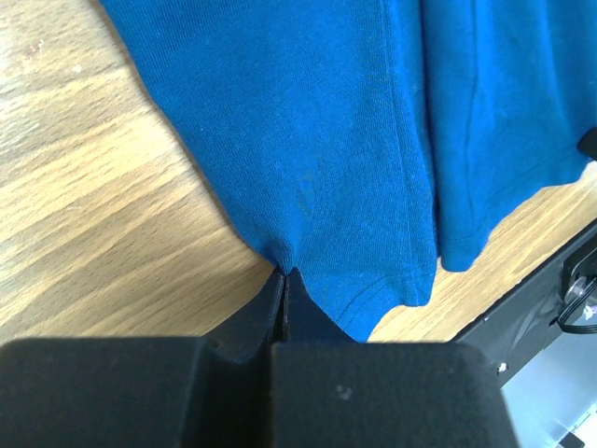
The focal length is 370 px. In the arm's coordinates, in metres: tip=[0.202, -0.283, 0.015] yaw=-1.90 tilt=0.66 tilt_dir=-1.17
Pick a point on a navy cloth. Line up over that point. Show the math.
Navy cloth: at (351, 128)
Spot straight below the gripper: (281, 270)
Offset right in the image ≈ 0.030 m
Offset up in the image ≈ 0.055 m
Image right, in the arm's axes = (cos(yaw), sin(yaw)) = (cos(-1.90), sin(-1.90)) = (-0.323, -0.946)
Image up, in the arm's axes = (-sin(yaw), cos(yaw)) = (0.946, -0.323)
Move = offset right × image right + offset up × image up = 0.030 × (-0.323, -0.946) + 0.055 × (0.946, -0.323) = (0.042, -0.046) m
Target = tip + move = (0.202, -0.283) + (0.042, -0.046) = (0.244, -0.329) m
Distance to move = √(0.042² + (-0.046)²) = 0.062 m
Lined up before moving (within 0.02 m)? 0.062 ≥ 0.02, so no
